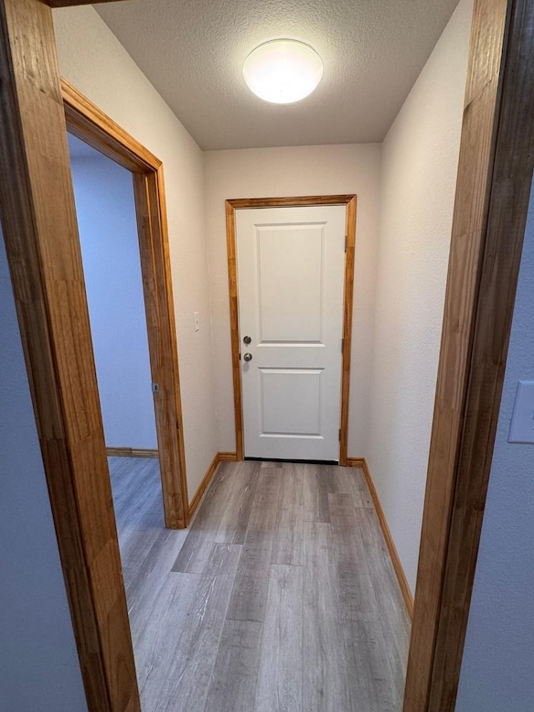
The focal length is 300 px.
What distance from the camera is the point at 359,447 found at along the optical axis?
2.40 metres

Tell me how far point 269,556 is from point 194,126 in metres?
2.45

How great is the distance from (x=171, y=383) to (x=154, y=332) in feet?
0.95

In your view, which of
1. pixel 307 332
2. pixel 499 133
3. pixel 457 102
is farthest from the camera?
pixel 307 332

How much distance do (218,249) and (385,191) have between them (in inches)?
46.3

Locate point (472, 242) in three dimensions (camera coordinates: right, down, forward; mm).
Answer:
(359, -198, 516)

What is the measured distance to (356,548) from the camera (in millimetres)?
1666

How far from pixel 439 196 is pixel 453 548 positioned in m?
1.14

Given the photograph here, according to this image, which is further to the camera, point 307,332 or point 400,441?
point 307,332

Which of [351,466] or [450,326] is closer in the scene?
[450,326]

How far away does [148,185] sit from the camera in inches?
57.7

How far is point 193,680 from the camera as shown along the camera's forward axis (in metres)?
1.14

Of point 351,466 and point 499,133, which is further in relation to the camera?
point 351,466

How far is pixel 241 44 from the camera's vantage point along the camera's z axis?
3.74 ft

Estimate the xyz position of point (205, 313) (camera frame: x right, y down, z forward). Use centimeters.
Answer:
(-44, -31, 219)

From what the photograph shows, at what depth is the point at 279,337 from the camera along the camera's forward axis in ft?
7.53

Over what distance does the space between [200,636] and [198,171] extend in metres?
2.49

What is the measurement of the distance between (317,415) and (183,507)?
1.15 metres

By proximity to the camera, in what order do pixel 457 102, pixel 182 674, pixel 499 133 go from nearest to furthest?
pixel 499 133
pixel 457 102
pixel 182 674

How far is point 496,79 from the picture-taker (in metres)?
0.45

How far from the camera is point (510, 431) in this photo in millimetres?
565

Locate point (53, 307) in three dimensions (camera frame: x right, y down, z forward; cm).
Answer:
(-41, -9, 59)

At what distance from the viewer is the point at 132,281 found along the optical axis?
2.32 metres
